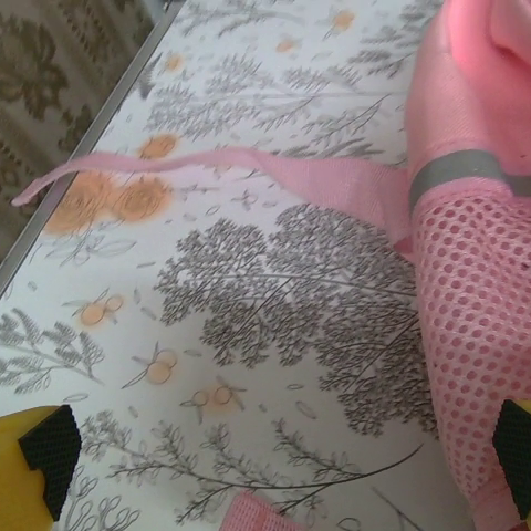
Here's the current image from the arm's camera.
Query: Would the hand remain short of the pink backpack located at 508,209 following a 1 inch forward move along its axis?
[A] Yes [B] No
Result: A
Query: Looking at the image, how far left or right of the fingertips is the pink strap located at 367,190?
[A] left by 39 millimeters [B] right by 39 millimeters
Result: B
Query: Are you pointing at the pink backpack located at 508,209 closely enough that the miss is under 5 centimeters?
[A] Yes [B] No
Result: B
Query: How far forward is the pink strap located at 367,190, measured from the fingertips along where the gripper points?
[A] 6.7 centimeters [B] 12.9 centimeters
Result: B
